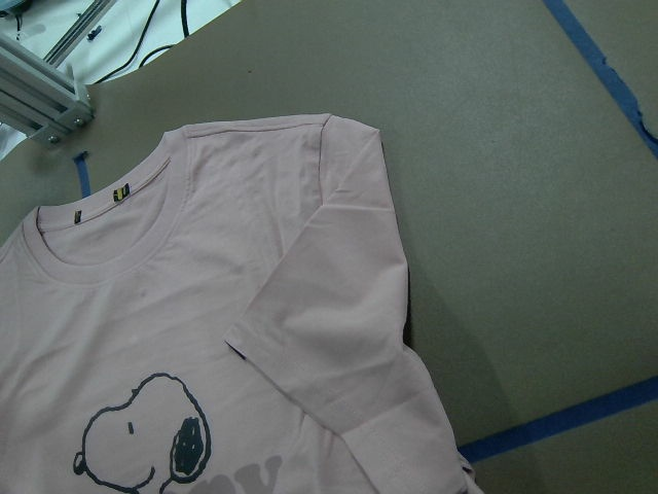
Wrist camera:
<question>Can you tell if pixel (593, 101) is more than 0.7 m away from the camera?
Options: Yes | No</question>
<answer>No</answer>
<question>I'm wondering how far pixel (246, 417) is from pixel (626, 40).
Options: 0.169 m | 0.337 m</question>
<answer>0.337 m</answer>
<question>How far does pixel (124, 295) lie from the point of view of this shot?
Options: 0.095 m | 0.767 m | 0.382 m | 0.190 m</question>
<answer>0.382 m</answer>
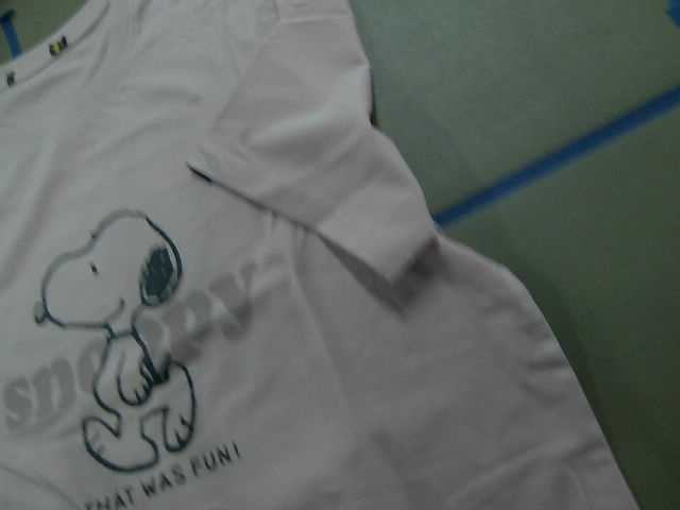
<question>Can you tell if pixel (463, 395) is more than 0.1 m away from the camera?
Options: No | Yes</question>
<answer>Yes</answer>
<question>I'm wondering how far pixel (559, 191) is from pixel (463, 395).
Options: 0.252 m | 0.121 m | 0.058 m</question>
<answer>0.121 m</answer>
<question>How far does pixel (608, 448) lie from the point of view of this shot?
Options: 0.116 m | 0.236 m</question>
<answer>0.236 m</answer>
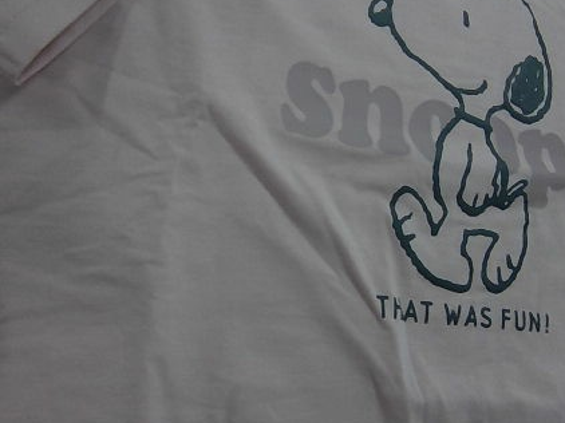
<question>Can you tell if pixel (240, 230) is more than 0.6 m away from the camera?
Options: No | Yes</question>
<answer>No</answer>
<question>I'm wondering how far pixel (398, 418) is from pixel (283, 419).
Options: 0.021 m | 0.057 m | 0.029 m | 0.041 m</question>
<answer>0.057 m</answer>
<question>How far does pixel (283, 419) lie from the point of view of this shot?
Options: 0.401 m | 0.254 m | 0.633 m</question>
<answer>0.254 m</answer>
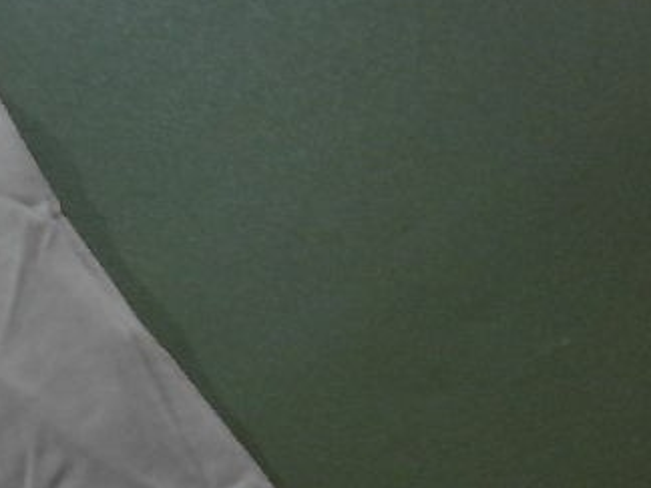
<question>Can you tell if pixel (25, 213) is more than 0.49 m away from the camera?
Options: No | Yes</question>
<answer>No</answer>
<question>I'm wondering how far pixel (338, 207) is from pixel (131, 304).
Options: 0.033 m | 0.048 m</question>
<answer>0.048 m</answer>
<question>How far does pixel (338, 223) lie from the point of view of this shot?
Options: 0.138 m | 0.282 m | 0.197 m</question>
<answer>0.197 m</answer>
